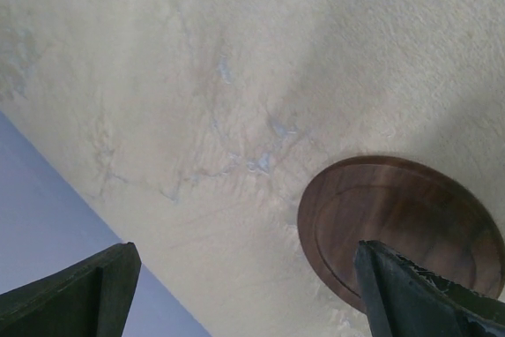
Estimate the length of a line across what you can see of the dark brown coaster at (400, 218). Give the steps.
True span ≈ 8.6 cm
Edge pixels: (299, 240), (492, 220)
Apparent span = sqrt((492 - 299)^2 + (240 - 220)^2) = 194 px
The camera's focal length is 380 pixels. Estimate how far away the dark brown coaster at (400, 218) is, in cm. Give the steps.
Depth = focal length * true span / apparent span = 380 * 8.6 / 194 = 16.8 cm
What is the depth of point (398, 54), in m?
0.127
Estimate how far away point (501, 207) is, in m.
0.134
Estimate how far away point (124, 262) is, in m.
0.134
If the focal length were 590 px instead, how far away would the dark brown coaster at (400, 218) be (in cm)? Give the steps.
Depth = focal length * true span / apparent span = 590 * 8.6 / 194 = 26.2 cm
